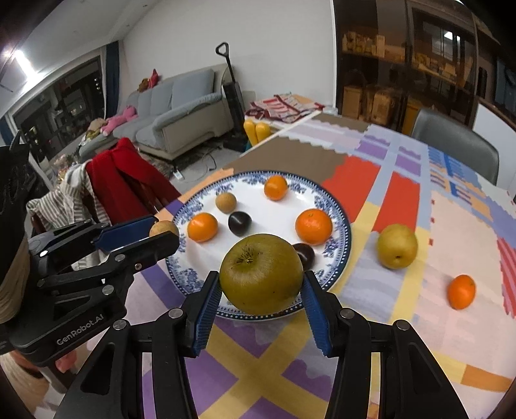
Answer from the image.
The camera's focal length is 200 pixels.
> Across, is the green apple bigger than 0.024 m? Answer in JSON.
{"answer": true}
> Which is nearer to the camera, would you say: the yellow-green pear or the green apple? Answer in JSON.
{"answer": "green apple"}
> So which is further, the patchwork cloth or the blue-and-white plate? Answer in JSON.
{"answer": "patchwork cloth"}
